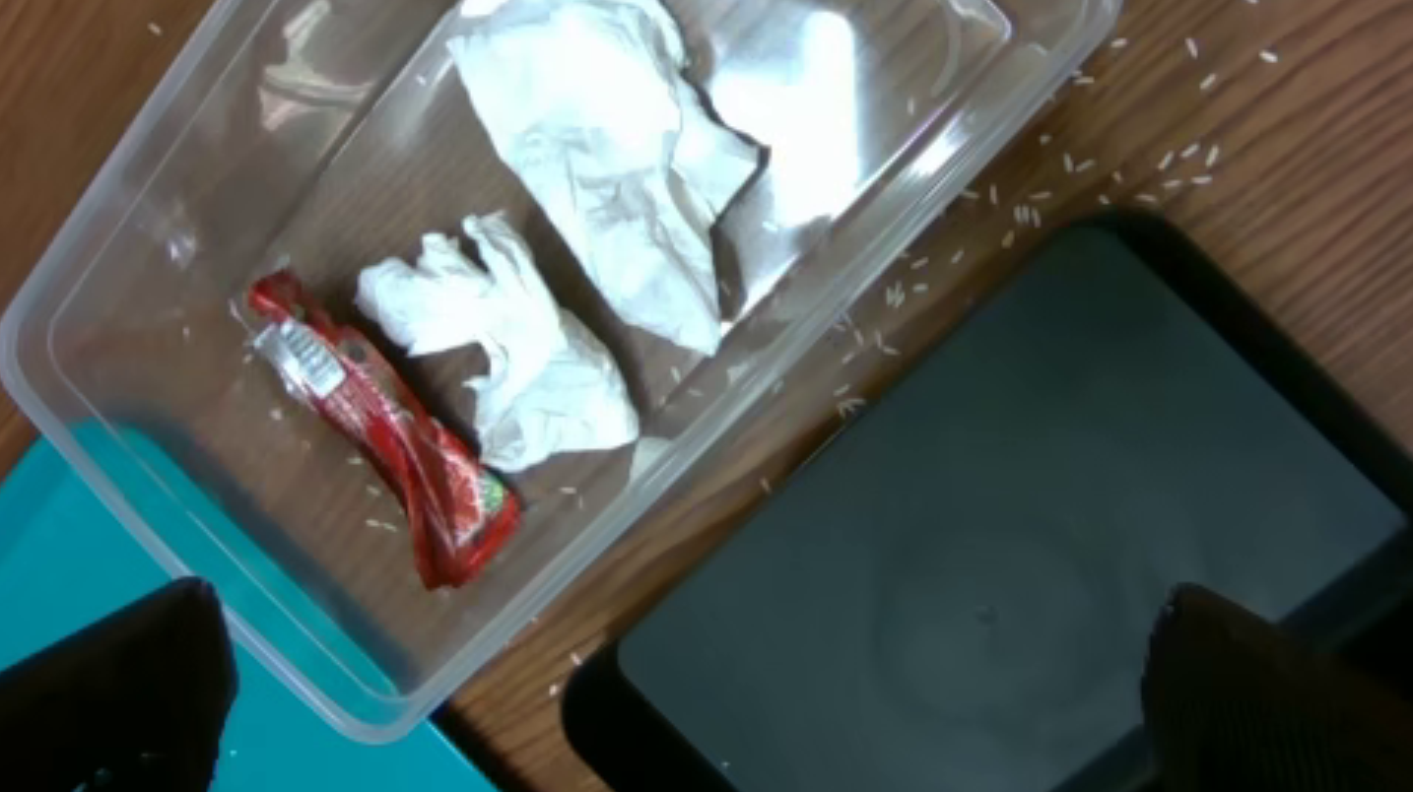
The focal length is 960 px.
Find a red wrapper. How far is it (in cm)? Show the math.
Position in the image: (341, 376)
Opposite edges: (280, 273), (483, 560)
Span in the image = √((483 - 280)² + (560 - 273)²) = 352 px
Actual span ≈ 13.4 cm
Depth = focal length · actual span / span in the image = 960 · 13.4 / 352 = 36.5 cm
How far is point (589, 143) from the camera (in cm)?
32.9
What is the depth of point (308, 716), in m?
0.416
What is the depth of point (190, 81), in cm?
28.0
